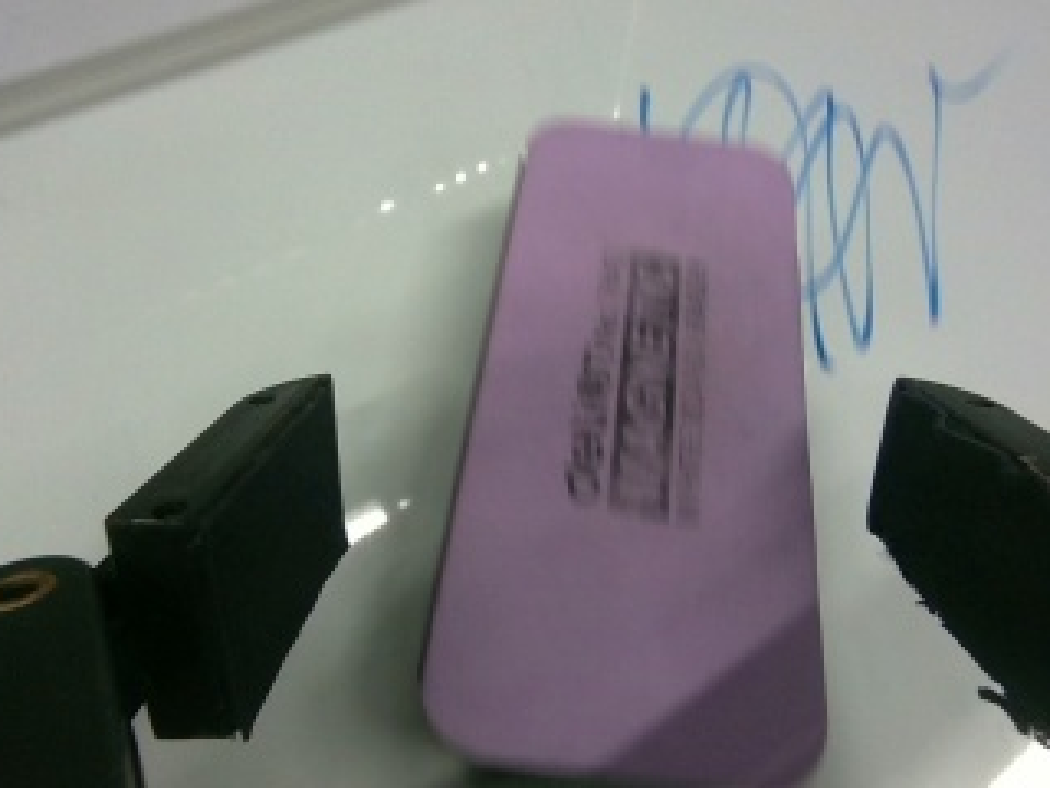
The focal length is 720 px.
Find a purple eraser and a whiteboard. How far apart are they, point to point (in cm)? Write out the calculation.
Purple eraser: pixel (625, 648), depth ≈ 9.1 cm
Whiteboard: pixel (211, 238), depth ≈ 15.4 cm
Offset in the image plane ≈ 10.6 cm
Depth offset = 15.4 − 9.1 = 6.3 cm
Total distance = √(offset in the image plane² + depth offset²) = √(10.6² + 6.3²) = 12.3 cm
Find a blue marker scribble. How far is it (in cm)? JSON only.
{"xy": [825, 116], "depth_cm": 18.6}
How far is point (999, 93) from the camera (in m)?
0.20
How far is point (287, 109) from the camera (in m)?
0.17
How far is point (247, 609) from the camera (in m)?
0.07
